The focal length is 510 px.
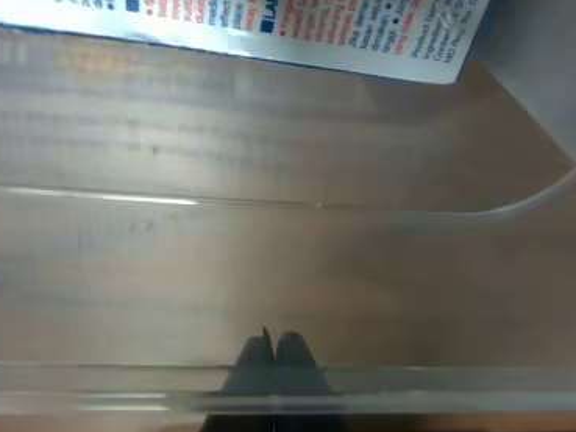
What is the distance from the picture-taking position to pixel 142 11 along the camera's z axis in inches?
4.89

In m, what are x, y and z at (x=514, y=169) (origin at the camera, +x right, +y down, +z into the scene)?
(0.079, -0.016, 0.177)

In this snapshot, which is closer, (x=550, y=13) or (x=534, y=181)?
(x=550, y=13)

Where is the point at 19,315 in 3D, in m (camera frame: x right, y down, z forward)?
(-0.108, 0.040, 0.202)

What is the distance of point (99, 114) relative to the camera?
0.14 m

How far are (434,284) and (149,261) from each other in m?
0.12

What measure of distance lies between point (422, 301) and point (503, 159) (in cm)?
7.7

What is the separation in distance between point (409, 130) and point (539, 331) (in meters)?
0.15

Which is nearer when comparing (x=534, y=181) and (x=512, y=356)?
(x=534, y=181)

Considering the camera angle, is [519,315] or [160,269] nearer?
[160,269]

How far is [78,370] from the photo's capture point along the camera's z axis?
0.23 meters

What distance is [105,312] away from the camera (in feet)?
0.68

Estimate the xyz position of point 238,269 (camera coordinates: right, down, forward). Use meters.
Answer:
(-0.019, 0.020, 0.197)

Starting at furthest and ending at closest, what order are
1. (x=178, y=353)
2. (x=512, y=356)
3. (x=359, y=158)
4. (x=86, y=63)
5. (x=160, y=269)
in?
(x=512, y=356), (x=178, y=353), (x=160, y=269), (x=359, y=158), (x=86, y=63)

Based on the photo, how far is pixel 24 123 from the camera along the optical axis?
14.3cm

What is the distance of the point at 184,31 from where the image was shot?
129mm

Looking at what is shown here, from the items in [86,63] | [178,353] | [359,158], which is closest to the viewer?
[86,63]

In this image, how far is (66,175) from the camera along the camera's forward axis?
0.16 meters

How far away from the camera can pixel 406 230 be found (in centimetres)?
19.3

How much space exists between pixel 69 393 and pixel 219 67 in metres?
0.19

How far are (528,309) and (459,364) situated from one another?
49 millimetres

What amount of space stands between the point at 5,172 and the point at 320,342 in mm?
152

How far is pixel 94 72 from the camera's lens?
0.443 feet
